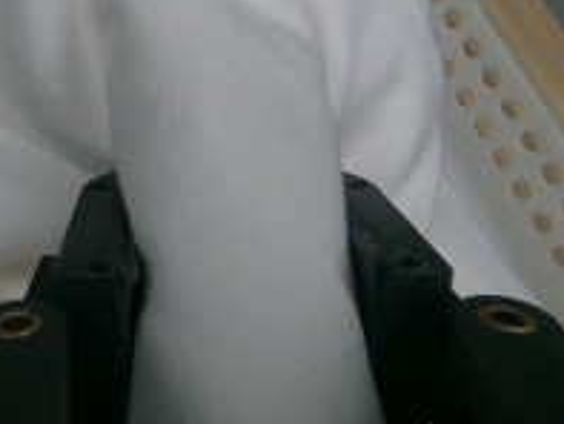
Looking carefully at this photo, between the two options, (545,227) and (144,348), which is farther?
(545,227)

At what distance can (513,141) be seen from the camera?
0.896 feet

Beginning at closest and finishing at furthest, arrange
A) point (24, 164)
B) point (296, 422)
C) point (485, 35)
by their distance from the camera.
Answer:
point (296, 422), point (24, 164), point (485, 35)

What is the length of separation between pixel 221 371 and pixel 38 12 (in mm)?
58

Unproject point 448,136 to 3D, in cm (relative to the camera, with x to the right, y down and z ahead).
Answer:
(7.2, -3.4, 29.2)

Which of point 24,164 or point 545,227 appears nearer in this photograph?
point 24,164

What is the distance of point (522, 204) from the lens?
0.28 metres

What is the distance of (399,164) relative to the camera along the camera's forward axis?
12.7 cm

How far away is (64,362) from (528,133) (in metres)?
0.24

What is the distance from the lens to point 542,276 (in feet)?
0.91

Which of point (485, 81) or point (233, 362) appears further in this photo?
point (485, 81)

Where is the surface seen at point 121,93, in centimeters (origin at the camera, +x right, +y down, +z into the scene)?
(-2.2, -1.7, 8.3)

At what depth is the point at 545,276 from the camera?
278 millimetres

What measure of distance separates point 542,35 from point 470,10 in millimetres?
31

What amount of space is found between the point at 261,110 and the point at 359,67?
39 mm

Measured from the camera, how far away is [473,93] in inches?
11.01

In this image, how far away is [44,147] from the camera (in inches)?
3.98

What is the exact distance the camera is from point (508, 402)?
0.06 meters

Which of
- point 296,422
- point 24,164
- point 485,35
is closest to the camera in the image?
point 296,422

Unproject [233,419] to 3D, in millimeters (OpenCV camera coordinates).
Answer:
(-6, 23, 70)

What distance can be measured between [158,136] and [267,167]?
0.01 meters

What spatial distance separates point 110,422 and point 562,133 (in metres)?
0.23

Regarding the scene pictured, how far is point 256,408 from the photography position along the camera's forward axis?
0.07m
